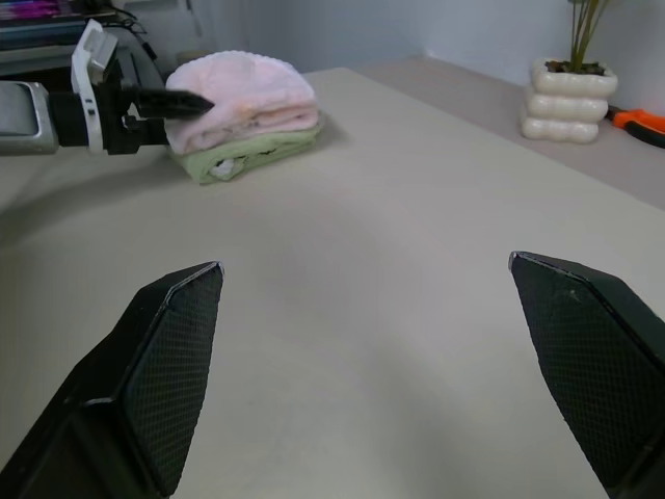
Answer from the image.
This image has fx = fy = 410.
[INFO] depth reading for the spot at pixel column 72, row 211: 39.1 cm
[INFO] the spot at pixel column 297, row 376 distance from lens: 23.9 cm
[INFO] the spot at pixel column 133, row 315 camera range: 6.8 cm
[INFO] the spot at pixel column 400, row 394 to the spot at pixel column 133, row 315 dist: 18.6 cm
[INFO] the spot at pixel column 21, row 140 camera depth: 33.6 cm
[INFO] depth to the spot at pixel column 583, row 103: 47.4 cm
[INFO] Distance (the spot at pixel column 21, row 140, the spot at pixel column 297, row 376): 30.6 cm
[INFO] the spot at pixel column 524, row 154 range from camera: 47.7 cm
